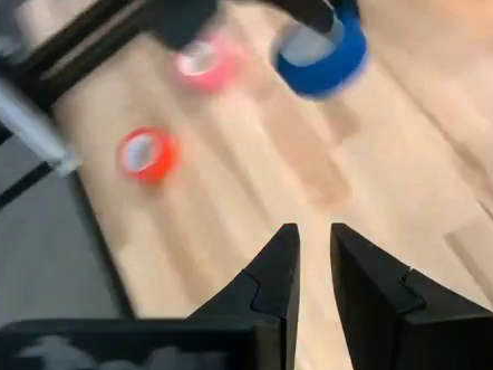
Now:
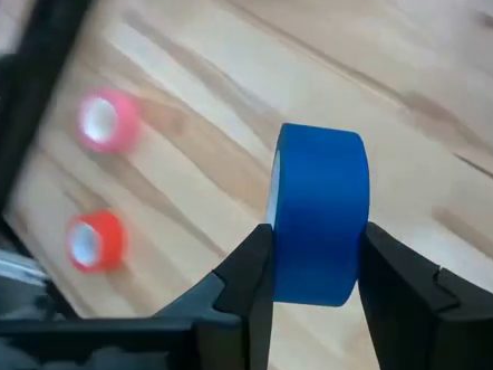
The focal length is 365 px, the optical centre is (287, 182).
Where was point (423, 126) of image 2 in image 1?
[462, 171]
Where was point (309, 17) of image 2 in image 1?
[408, 58]
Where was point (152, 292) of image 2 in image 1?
[183, 216]
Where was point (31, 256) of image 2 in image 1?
[69, 145]
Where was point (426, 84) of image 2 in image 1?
[476, 142]
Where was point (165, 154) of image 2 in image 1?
[242, 110]
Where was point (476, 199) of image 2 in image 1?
[481, 236]
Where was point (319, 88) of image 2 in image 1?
[395, 112]
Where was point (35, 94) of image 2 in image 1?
[141, 11]
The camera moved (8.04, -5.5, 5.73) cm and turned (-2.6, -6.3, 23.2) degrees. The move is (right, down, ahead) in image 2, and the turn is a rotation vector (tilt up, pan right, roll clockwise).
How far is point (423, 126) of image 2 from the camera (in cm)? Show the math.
Same point in image 1: (462, 171)
Lens distortion: small
Corrected for the turn = (462, 171) rotated by (2.6, 6.3, -23.2) degrees = (491, 73)
Disparity in x = 491 − 423 = 68 px
Pixels from centre = 491 − 287 = 204 px
Depth = (focal length × move right − pixels from centre × move ahead) ÷ disparity = (365 × 8.04 − 204 × 5.73) ÷ 68 = (2934.6 − 1168.92) ÷ 68 = 1765.68 ÷ 68 = 26.0 cm
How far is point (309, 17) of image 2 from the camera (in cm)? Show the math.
Same point in image 1: (408, 58)
Lens distortion: small
Corrected for the turn = (408, 58) rotated by (2.6, 6.3, -23.2) degrees = (390, -14)
Disparity in x = 390 − 309 = 81 px
Pixels from centre = 390 − 287 = 103 px
Depth = (focal length × move right − pixels from centre × move ahead) ÷ disparity = (365 × 8.04 − 103 × 5.73) ÷ 81 = (2934.6 − 590.19) ÷ 81 = 2344.41 ÷ 81 = 28.9 cm
